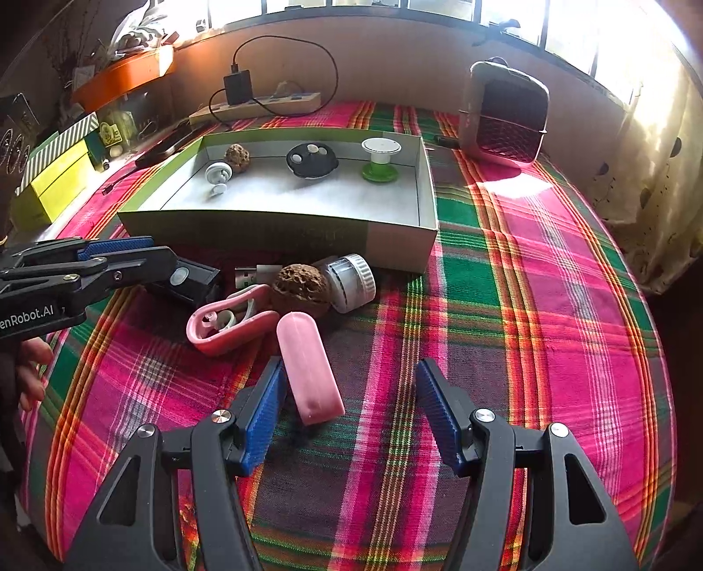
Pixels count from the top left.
With fake shallow focus locked on the nearest part of the scene, which of the USB plug located at column 251, row 275 or the small heater located at column 505, row 117 would look softer? Format: JSON
=> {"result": "the small heater"}
To shift a zoomed-in viewing window from the white cap located at column 352, row 281 over to the small heater located at column 505, row 117, would the window move right or left? Format: JSON
=> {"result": "right"}
From the camera's angle, does the white cap located at column 352, row 281 head right if it's pushed at the small heater located at column 505, row 117? Format: JSON
=> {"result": "yes"}
